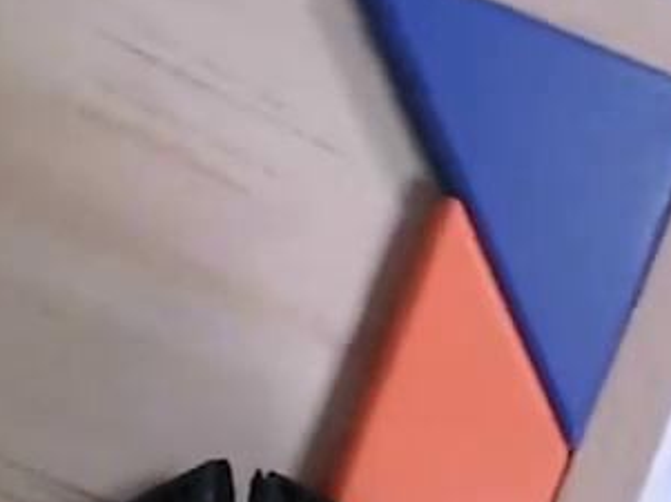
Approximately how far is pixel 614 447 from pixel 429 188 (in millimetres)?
40

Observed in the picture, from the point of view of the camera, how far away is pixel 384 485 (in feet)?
0.40

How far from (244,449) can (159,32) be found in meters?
0.05

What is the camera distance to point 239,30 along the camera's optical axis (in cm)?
12.9

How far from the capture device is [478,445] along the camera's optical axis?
121 millimetres

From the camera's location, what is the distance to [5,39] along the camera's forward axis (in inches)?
4.94

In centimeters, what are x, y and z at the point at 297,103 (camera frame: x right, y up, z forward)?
(-0.5, 1.8, 12.8)

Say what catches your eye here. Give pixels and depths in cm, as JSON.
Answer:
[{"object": "tray", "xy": [43, 208], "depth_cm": 12.4}, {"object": "orange parallelogram", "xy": [455, 413], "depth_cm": 12.1}, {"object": "blue triangle", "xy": [551, 168], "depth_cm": 12.5}]

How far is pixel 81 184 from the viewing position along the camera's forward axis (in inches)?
4.90

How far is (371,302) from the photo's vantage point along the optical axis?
0.415ft

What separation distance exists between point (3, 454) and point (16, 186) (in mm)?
33

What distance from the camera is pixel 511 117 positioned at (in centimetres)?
12.6

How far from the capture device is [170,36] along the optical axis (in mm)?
128

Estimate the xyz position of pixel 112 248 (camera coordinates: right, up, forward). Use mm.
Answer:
(-28, 0, 124)

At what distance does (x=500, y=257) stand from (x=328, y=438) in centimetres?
3.1
